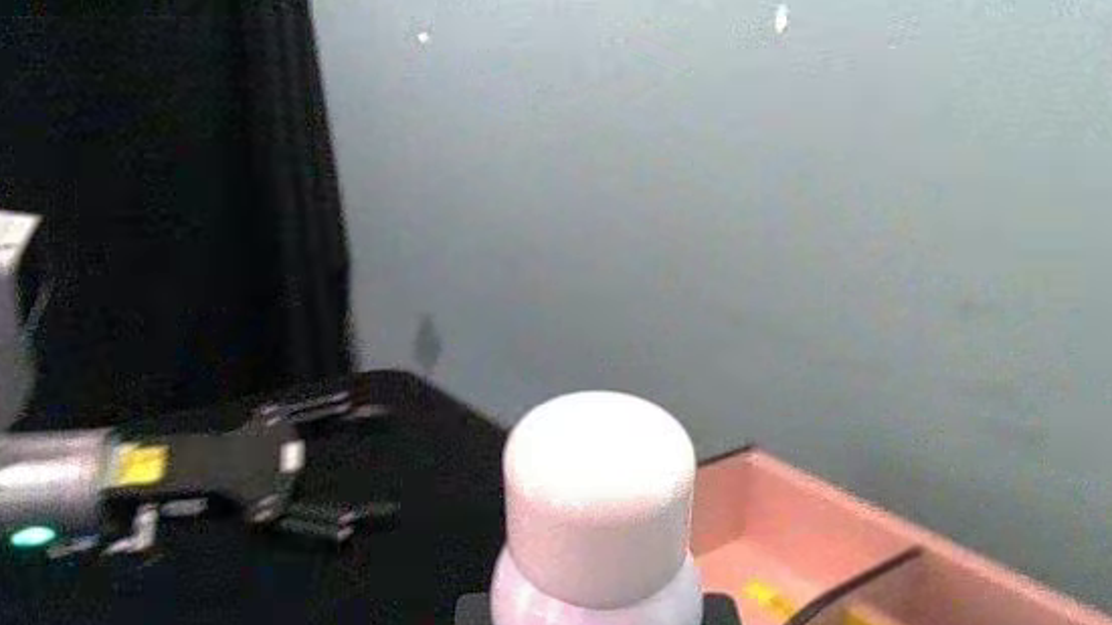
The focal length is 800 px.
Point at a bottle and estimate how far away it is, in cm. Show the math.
Pixel: (597, 595)
Edges: (493, 596), (701, 586)
Apparent size = sqrt((701 - 493)^2 + (596 - 586)^2) = 208 px
Physical size: about 3.7 cm
Depth = focal length * physical size / apparent size = 800 * 3.7 / 208 = 14.2 cm
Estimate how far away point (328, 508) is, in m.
0.426
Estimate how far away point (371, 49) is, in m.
0.860
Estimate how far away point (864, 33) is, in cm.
40.7
